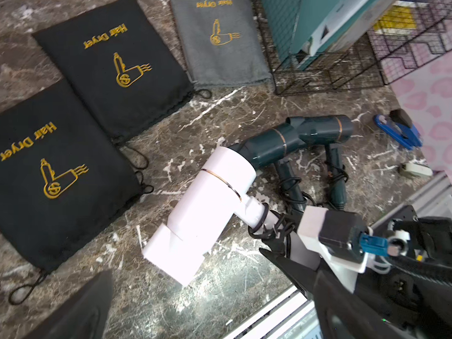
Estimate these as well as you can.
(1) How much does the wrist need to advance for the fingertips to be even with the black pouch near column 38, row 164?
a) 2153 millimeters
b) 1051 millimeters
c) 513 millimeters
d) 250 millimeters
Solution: d
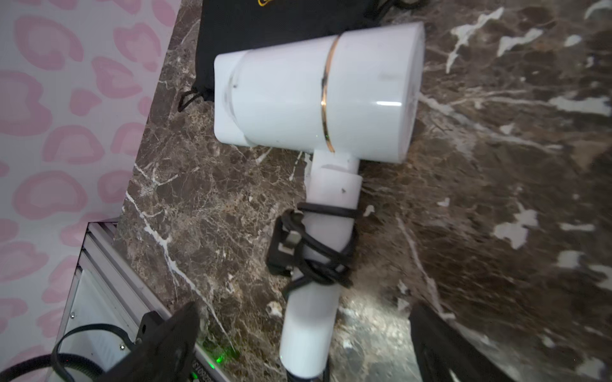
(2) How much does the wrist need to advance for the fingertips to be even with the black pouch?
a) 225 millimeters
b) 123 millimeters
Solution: a
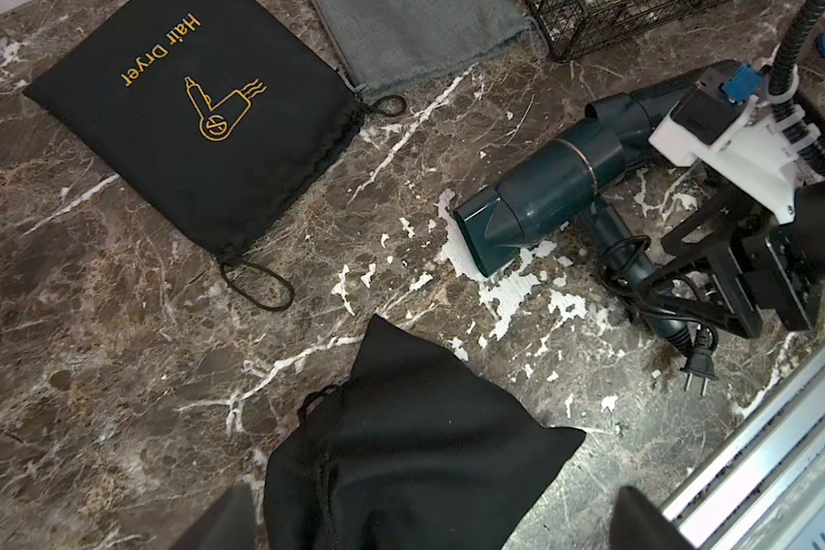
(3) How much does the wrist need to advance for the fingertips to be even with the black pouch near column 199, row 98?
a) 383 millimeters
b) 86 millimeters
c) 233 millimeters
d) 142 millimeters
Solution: a
